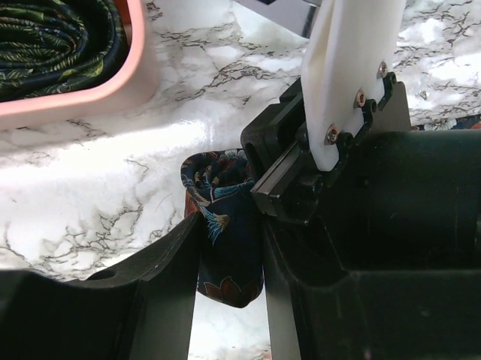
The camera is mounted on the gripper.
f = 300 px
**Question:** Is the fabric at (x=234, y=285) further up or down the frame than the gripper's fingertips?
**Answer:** down

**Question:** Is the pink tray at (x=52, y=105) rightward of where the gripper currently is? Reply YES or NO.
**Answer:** NO

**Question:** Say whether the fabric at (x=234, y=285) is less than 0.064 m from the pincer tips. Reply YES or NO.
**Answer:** YES

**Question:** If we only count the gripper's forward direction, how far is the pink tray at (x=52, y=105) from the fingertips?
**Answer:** 17 mm

